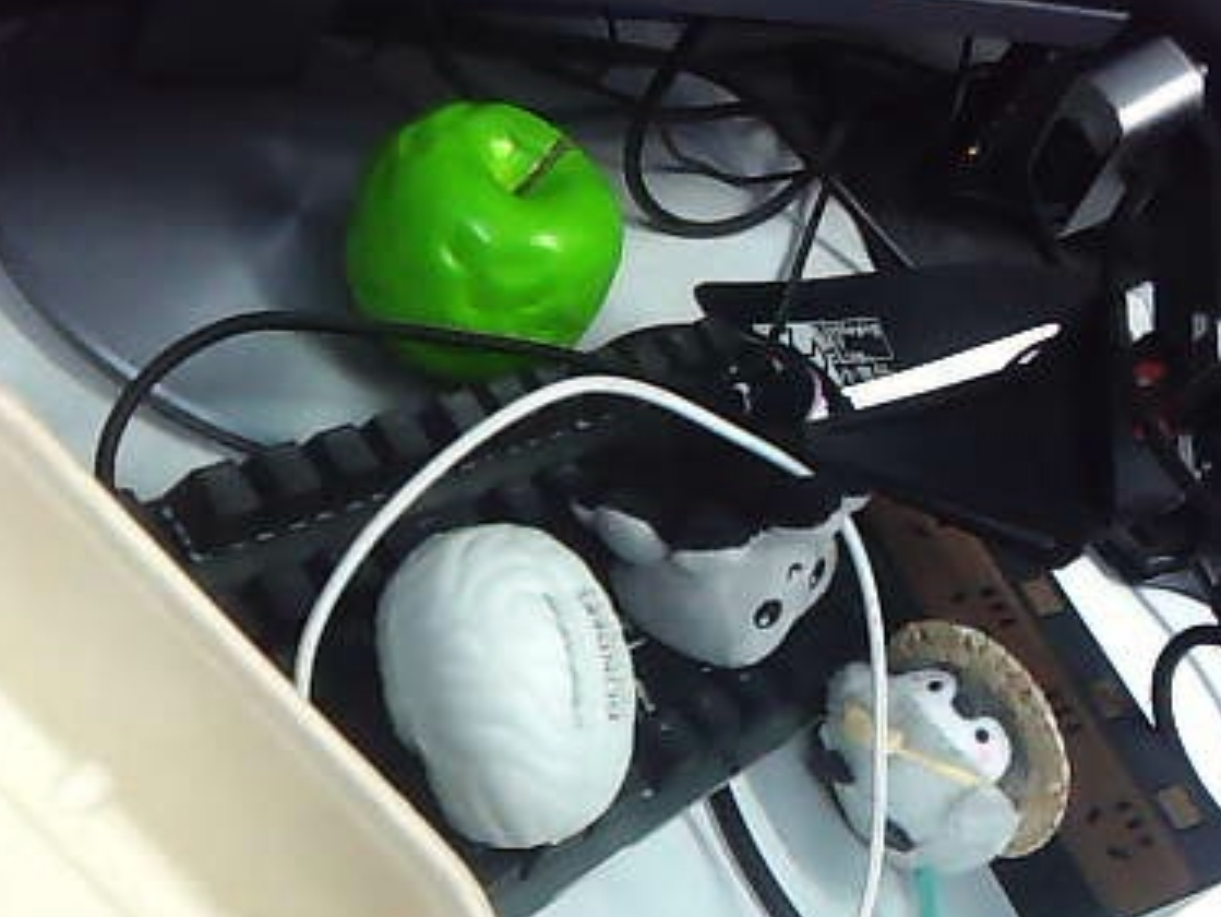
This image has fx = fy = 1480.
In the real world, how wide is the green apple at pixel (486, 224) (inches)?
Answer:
3.0 inches
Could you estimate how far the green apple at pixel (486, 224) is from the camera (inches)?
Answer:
16.4 inches
